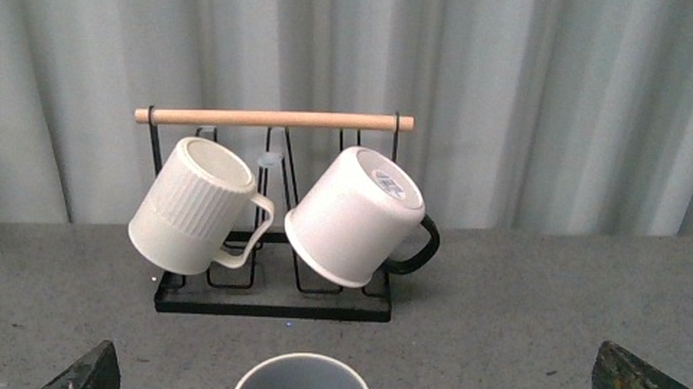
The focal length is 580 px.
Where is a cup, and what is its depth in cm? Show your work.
Position in the image: (365, 204)
Edges: (322, 277), (409, 178)
Size in pixels = √((409 - 322)² + (277 - 178)²) = 132 px
Actual size ≈ 11.2 cm
Depth = focal length · actual size / size in pixels = 580 · 11.2 / 132 = 49.2 cm
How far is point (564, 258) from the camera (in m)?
0.64
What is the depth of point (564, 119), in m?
0.66
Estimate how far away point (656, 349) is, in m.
0.51
